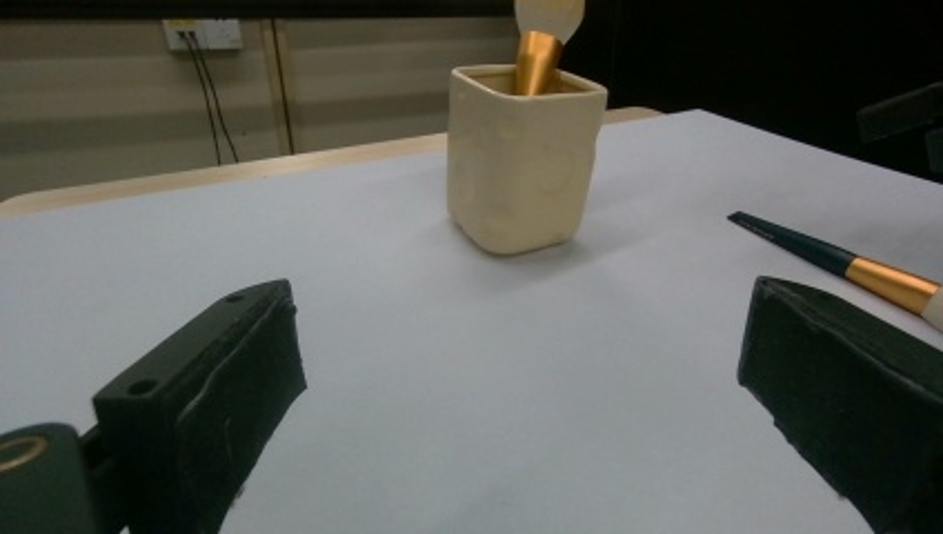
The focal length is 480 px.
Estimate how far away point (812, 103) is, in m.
0.913
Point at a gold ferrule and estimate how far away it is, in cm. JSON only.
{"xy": [541, 47], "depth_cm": 32.0}
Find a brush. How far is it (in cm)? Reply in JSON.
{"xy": [899, 285], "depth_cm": 30.5}
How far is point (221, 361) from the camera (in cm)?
6.8
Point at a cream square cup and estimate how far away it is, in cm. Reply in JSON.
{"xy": [521, 139], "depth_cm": 27.7}
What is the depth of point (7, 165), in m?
1.088
